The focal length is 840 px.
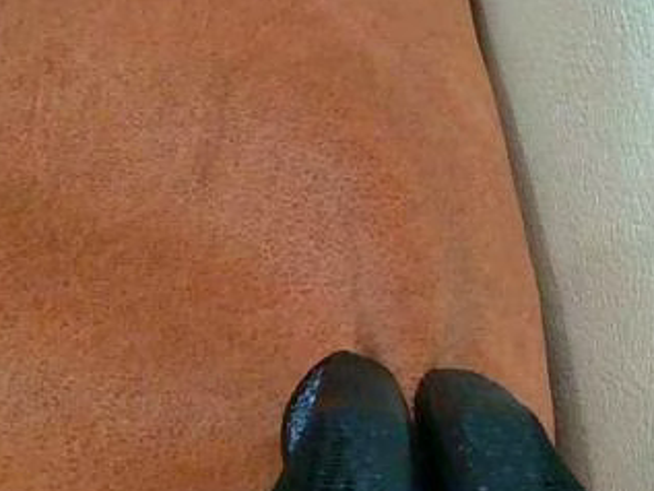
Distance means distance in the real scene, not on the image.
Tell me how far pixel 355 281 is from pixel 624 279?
6.1 cm

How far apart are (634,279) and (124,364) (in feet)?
0.301

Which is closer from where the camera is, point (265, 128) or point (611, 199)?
point (265, 128)

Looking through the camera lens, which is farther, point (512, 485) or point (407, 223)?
point (407, 223)

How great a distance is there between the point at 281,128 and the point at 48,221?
3.6 cm

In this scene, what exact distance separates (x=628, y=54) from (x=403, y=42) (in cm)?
4.8

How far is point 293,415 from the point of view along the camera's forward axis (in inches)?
3.84

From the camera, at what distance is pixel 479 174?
0.147 meters

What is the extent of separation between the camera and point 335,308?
0.361 feet

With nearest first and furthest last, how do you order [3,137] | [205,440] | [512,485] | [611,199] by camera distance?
1. [512,485]
2. [205,440]
3. [3,137]
4. [611,199]

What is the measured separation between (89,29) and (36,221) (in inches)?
1.45

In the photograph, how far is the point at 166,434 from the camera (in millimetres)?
98

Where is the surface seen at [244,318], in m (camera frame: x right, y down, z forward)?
(-0.011, 0.010, 0.108)

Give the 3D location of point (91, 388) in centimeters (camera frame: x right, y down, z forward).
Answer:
(-2.9, 1.8, 10.1)

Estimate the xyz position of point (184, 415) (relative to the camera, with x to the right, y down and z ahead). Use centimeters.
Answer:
(-1.7, 2.1, 10.0)

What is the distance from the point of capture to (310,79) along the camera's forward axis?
0.446 ft

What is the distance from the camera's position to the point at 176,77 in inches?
5.17

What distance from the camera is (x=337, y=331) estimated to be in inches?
4.25

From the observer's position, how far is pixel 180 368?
0.104 meters

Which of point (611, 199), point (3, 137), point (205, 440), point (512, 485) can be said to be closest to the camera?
point (512, 485)

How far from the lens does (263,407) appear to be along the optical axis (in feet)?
0.331

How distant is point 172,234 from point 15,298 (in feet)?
0.071
